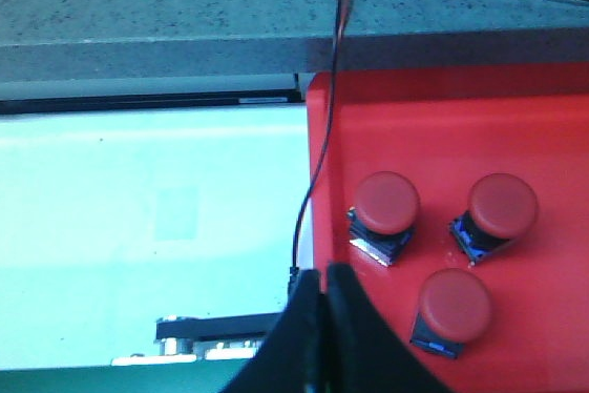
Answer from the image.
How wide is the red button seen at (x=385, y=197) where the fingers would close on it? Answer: 3.7 centimeters.
